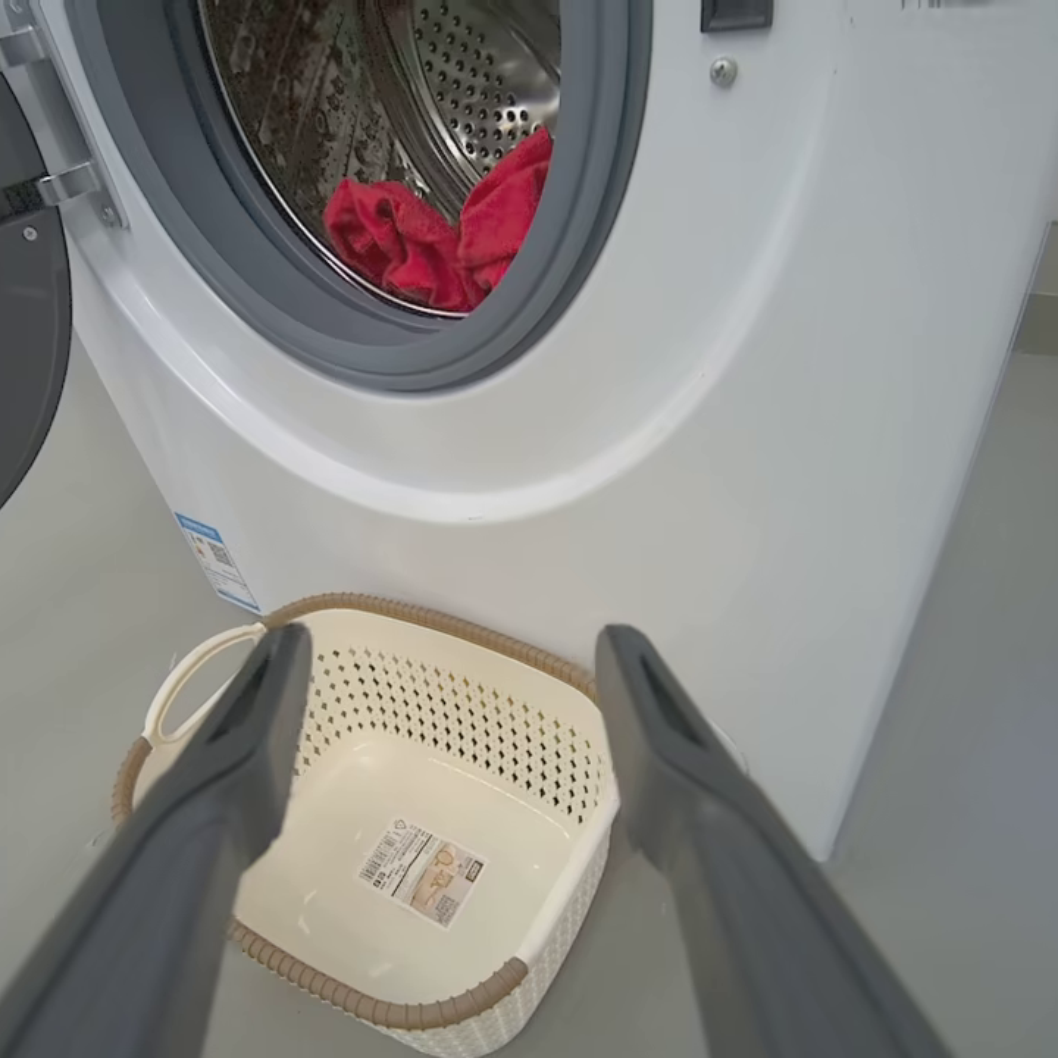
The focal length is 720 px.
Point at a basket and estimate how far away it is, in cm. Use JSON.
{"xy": [420, 883], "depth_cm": 49.5}
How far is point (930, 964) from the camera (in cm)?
40.2
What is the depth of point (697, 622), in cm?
35.9
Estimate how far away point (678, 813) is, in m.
0.08
